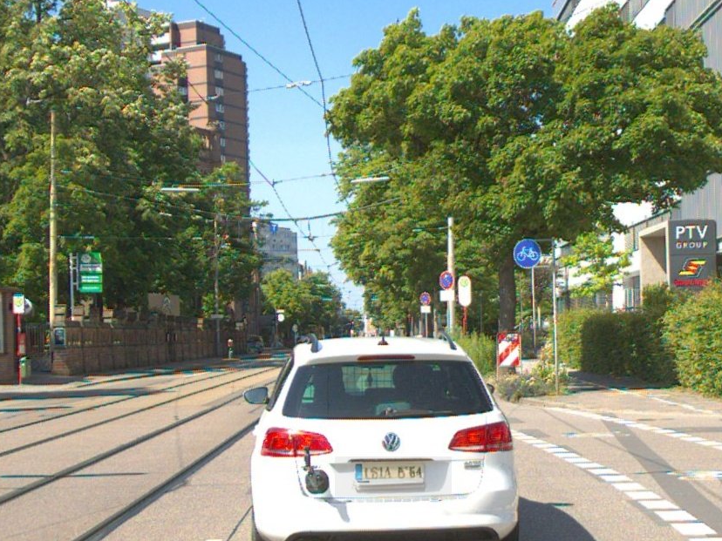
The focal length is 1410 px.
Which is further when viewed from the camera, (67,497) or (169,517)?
(67,497)

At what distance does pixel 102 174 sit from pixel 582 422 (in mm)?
54231

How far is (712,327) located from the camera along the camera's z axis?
26908mm

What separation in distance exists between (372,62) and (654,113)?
844 centimetres

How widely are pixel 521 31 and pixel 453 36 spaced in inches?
234

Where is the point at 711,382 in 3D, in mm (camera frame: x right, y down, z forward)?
(6845, 2083, 27361)

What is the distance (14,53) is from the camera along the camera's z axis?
70.0m

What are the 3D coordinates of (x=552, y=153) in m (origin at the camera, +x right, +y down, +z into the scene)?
(4.21, -2.45, 30.97)

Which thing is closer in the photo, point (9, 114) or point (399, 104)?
point (399, 104)

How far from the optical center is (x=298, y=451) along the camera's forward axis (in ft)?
26.5

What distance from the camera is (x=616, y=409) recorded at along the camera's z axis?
2533 centimetres

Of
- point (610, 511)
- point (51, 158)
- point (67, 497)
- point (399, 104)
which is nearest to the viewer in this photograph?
point (610, 511)

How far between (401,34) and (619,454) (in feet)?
69.7

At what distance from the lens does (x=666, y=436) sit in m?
18.8

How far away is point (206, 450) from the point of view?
1914cm

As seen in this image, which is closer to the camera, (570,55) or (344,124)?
(570,55)

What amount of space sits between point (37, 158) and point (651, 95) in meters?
40.4

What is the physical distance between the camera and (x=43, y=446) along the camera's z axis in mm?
21243

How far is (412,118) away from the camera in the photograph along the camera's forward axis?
34965 millimetres

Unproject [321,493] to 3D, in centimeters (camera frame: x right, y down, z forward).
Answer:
(-22, 120, 789)

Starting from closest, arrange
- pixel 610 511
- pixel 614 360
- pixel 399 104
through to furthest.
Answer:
pixel 610 511, pixel 399 104, pixel 614 360

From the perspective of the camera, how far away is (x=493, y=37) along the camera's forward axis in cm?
3462

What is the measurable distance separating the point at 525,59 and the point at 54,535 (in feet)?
73.2
